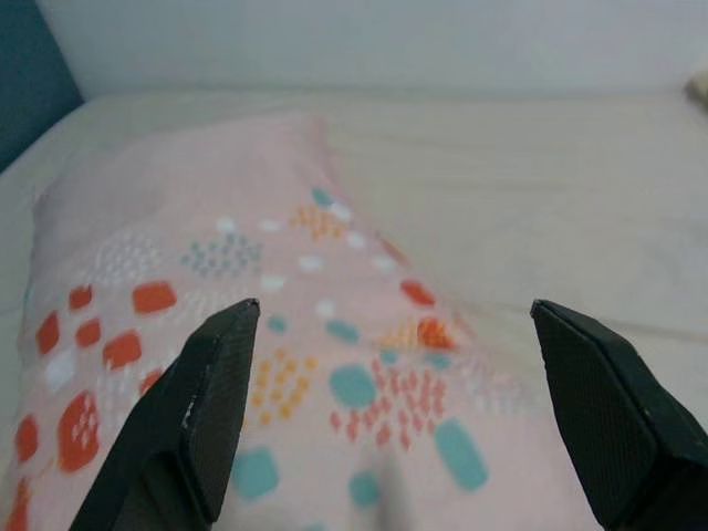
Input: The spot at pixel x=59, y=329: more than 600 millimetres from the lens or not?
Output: No
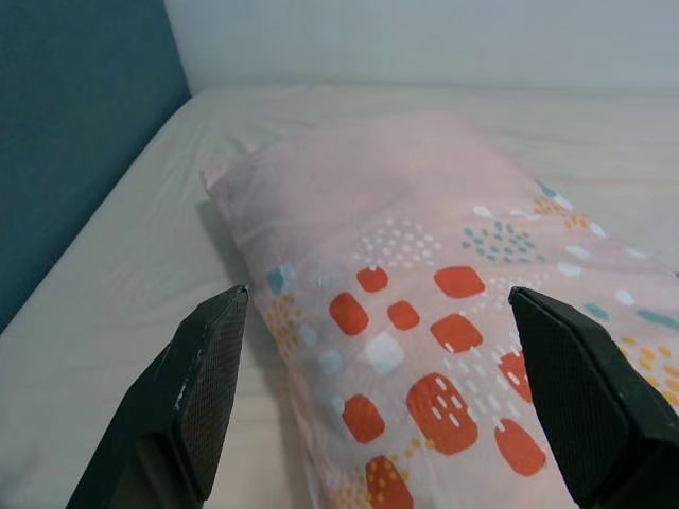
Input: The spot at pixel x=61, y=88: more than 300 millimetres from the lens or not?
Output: Yes
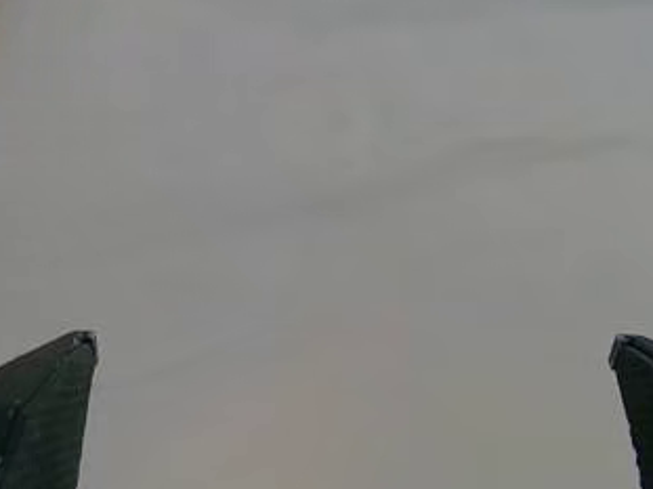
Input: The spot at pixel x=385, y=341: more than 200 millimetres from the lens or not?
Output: Yes
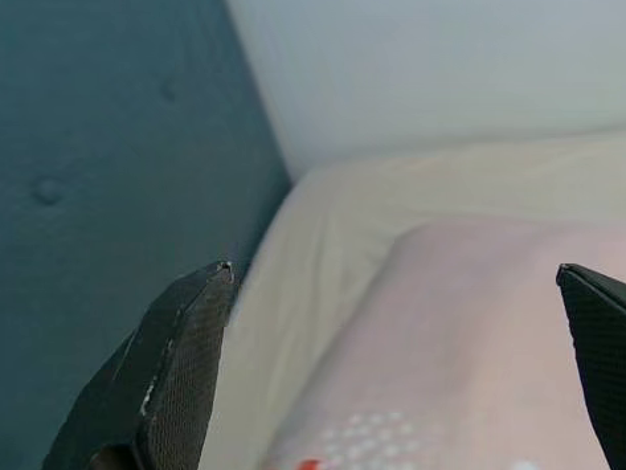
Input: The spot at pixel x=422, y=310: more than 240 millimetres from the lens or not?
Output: Yes
